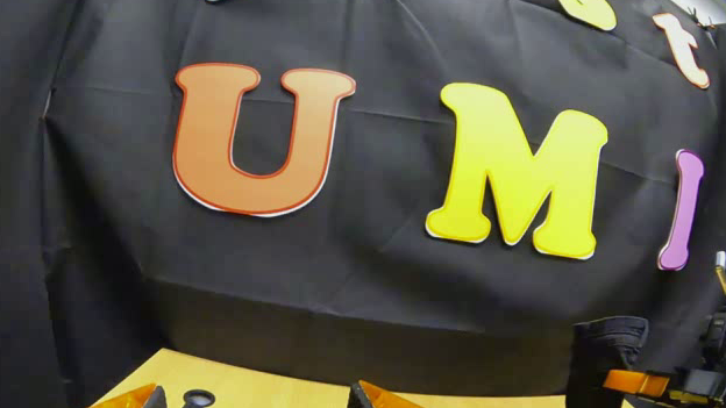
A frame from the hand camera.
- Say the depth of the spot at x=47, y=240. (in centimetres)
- 52.0 centimetres, roughly.
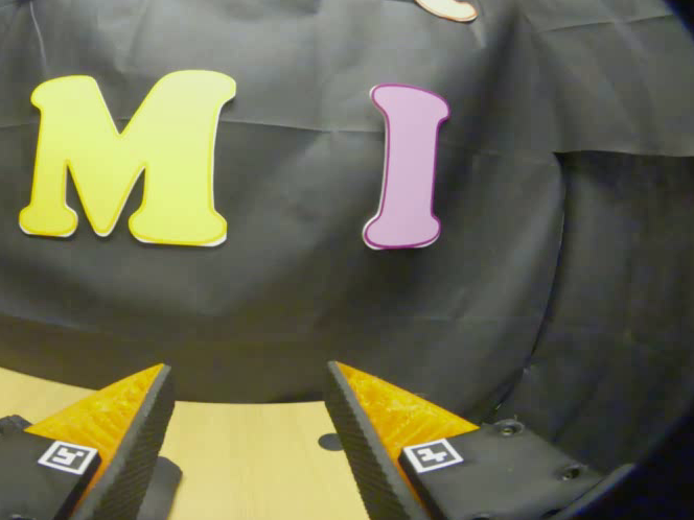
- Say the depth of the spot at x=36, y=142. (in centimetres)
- 32.6 centimetres, roughly.
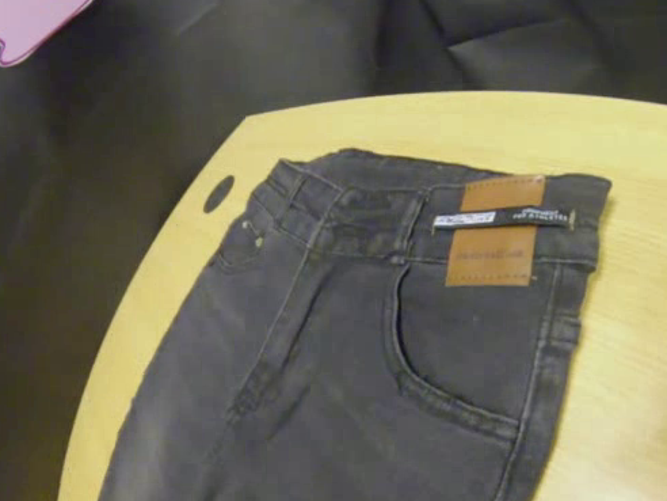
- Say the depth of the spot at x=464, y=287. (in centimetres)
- 18.4 centimetres, roughly.
